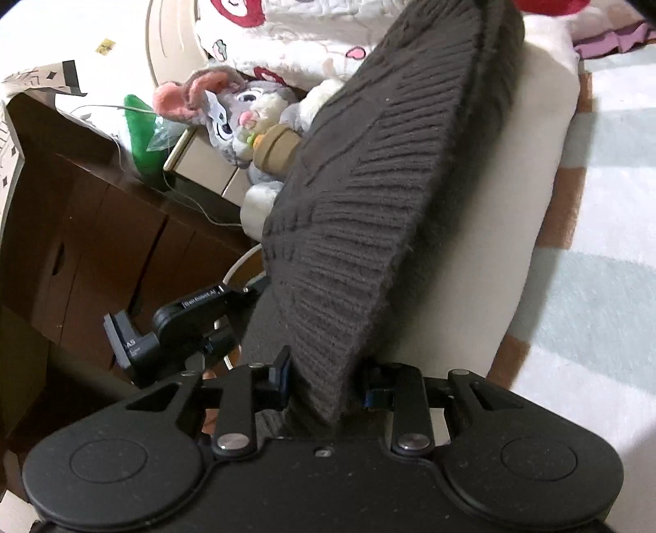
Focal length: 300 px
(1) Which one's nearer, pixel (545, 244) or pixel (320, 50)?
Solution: pixel (545, 244)
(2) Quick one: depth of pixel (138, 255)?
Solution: 18.5 inches
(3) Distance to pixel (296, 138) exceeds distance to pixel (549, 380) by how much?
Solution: 14.9 inches
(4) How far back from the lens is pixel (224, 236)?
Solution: 22.4 inches
